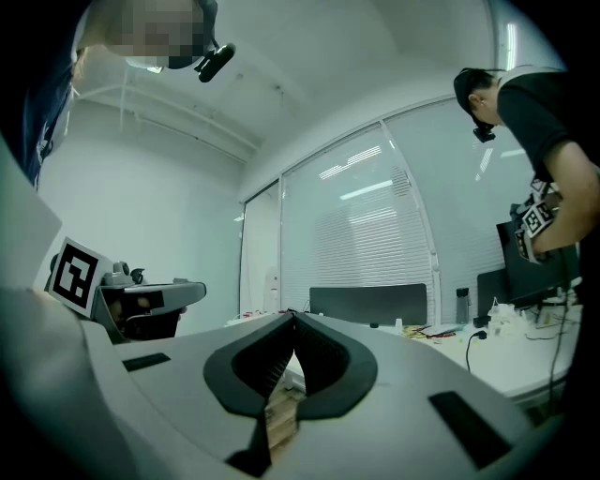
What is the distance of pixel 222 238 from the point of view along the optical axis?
1866 mm

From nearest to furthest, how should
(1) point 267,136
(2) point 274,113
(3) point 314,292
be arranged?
1. (3) point 314,292
2. (2) point 274,113
3. (1) point 267,136

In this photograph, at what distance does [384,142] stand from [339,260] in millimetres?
1028

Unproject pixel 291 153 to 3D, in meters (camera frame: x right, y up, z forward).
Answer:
(-0.097, 1.112, 1.569)

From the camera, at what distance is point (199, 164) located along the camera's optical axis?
177.4 centimetres

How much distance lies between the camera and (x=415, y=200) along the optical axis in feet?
2.347

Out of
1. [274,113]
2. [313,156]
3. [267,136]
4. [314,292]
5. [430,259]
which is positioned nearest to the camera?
[430,259]

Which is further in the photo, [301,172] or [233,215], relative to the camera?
[233,215]

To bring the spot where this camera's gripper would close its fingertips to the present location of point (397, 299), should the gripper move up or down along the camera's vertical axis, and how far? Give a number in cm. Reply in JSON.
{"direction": "down", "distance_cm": 26.4}

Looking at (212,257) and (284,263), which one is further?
(212,257)

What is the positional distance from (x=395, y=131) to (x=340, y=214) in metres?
0.829

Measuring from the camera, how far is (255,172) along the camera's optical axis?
80.84 inches

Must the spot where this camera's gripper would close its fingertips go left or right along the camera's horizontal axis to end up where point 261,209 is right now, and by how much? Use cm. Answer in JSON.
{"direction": "left", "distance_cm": 51.8}

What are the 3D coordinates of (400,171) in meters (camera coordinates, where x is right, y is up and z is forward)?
(0.710, 0.505, 0.799)

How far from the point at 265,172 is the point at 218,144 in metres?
1.214

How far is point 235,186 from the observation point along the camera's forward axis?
2.183 meters

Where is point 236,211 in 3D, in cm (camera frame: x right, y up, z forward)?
(-98.1, 50.6, 209.8)

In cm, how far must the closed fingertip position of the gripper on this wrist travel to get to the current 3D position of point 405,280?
87.2

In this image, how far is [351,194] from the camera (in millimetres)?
1034

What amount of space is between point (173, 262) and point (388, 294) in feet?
7.029

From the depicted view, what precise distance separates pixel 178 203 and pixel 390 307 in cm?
244.5

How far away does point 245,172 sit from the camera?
7.627 feet

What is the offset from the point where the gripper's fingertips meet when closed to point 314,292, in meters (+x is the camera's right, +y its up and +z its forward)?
(0.126, -0.326, 0.939)

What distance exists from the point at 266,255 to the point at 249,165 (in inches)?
68.44

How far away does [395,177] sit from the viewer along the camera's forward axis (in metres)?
0.824

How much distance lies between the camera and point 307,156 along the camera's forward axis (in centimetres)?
135.9

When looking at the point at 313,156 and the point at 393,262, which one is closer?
the point at 393,262
